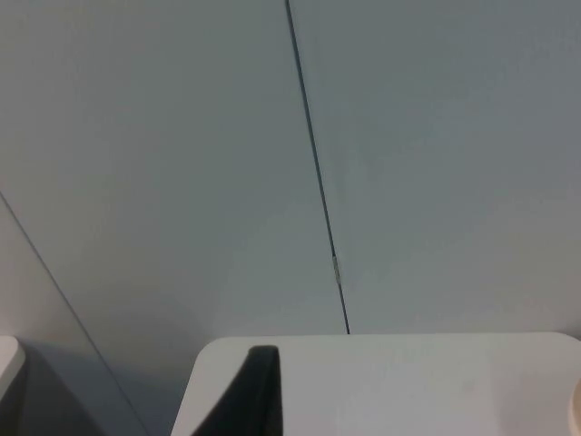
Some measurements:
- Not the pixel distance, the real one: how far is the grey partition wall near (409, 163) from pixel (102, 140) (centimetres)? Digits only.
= 32.8
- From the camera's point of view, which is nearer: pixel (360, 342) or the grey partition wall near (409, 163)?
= grey partition wall near (409, 163)
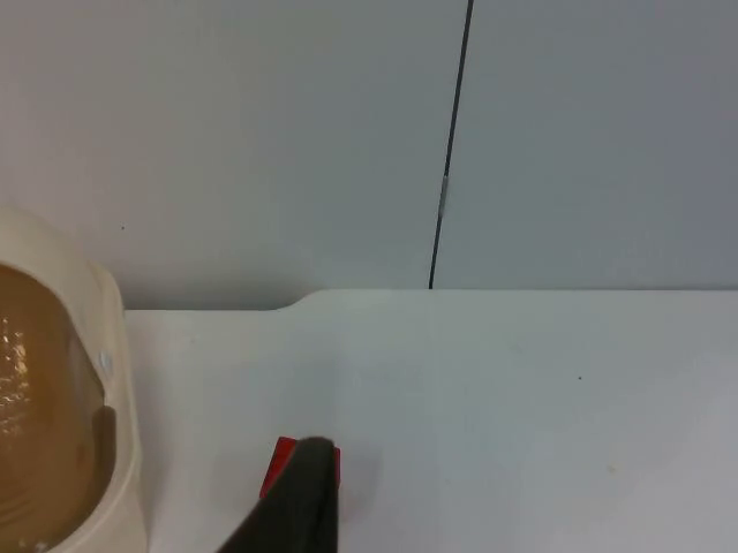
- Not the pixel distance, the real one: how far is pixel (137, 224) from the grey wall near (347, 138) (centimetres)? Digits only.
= 21.4
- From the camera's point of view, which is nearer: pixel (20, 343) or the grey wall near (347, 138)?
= pixel (20, 343)
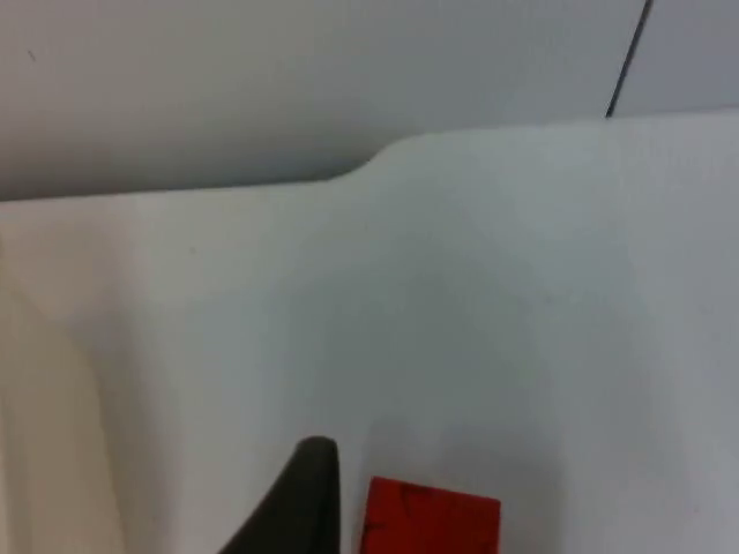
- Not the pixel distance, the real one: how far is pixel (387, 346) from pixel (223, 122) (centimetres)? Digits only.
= 16.4
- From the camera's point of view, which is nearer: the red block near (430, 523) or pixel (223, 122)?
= red block near (430, 523)
